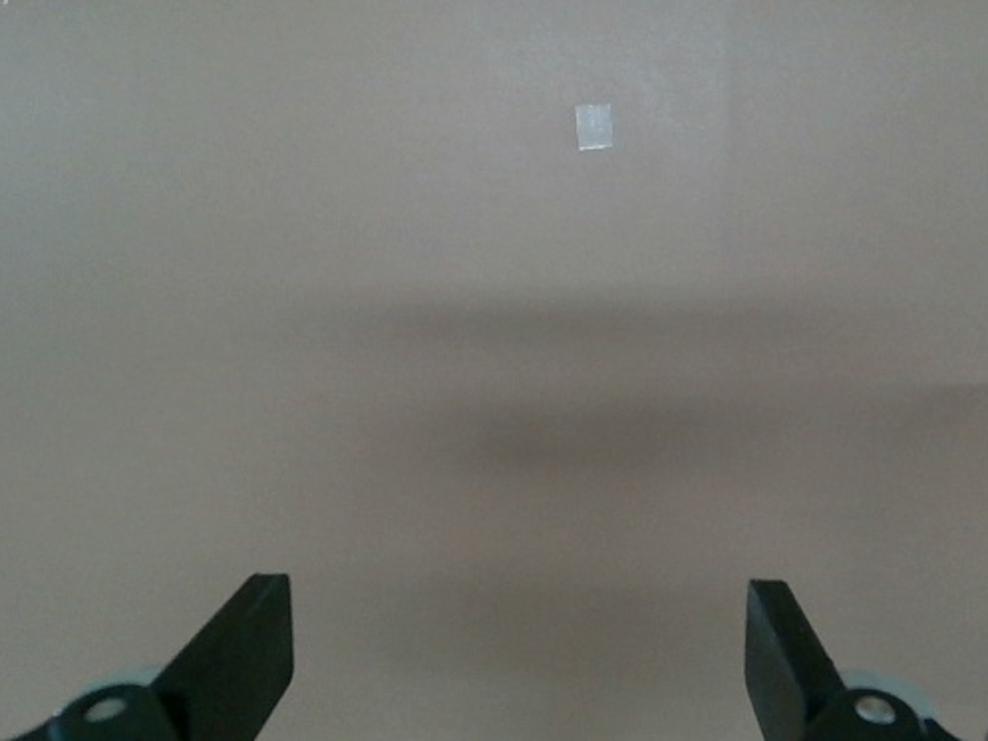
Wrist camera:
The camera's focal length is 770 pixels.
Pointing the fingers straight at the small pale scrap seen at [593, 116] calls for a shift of 25mm right and 159mm up.
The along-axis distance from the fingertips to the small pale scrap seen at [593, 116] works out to 382mm.
